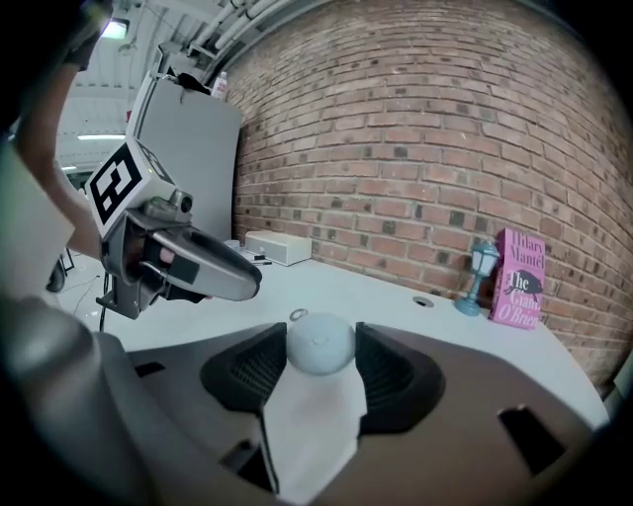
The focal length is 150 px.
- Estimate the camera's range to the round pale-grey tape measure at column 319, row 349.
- approximately 8.6cm
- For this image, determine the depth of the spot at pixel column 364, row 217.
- approximately 46.5cm
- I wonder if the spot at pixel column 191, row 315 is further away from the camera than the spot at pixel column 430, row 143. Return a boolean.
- false
